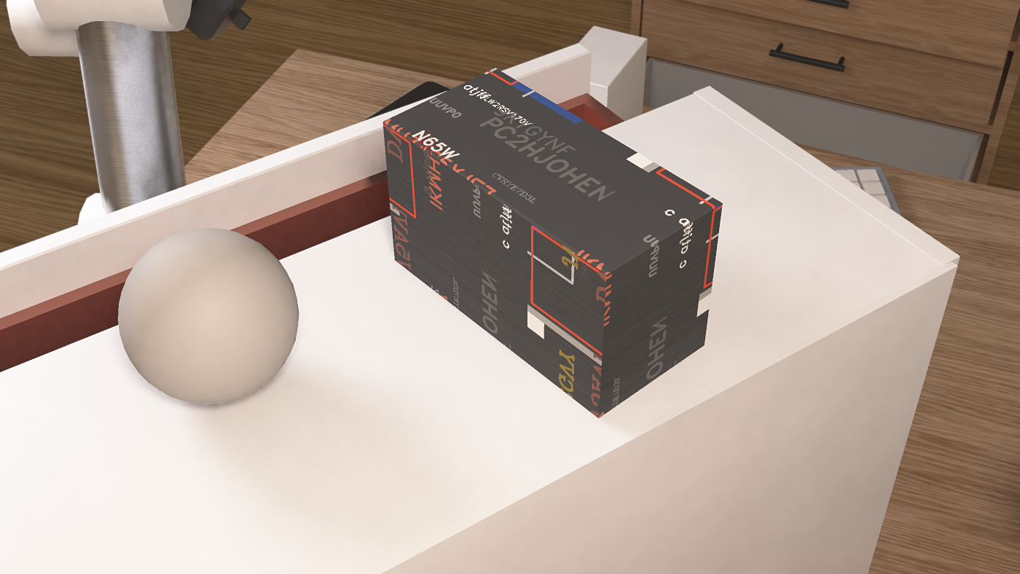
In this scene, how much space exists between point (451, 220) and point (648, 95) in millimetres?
1870

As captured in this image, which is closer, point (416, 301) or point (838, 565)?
point (416, 301)

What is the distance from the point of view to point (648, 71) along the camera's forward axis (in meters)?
2.284

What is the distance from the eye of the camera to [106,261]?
0.611 metres

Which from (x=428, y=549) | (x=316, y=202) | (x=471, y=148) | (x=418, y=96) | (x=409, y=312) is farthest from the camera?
(x=418, y=96)

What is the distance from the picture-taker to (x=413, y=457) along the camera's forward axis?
47.8cm

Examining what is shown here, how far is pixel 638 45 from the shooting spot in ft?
3.724

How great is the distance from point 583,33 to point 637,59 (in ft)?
4.938

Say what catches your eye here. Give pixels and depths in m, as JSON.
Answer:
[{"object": "ball", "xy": [208, 316], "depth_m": 0.455}]

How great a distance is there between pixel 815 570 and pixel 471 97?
0.312 metres

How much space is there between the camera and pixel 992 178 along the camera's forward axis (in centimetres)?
222.8

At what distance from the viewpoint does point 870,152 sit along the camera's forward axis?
2213mm

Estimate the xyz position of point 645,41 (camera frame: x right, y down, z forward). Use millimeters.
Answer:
(121, -219, 1142)

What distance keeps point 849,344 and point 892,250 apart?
54 mm

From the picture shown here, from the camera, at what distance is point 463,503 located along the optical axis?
46.1 centimetres

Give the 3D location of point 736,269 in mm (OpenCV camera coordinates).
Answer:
(98, -7, 557)

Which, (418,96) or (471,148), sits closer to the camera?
(471,148)

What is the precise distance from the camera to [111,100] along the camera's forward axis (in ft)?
2.371
